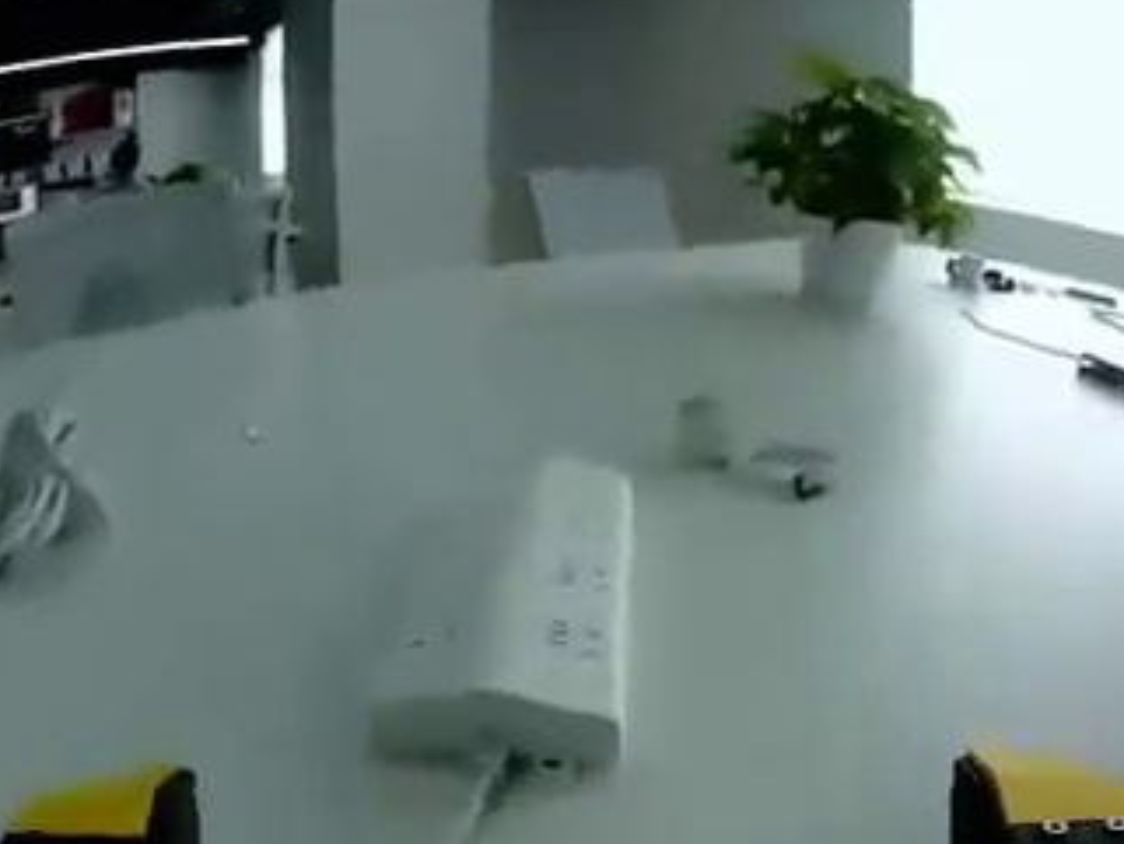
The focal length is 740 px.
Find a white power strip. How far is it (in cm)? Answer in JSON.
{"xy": [505, 660], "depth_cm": 25.6}
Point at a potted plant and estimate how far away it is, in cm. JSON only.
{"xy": [863, 159], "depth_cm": 87.1}
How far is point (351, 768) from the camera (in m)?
0.240
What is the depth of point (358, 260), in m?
2.811
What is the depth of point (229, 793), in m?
0.223
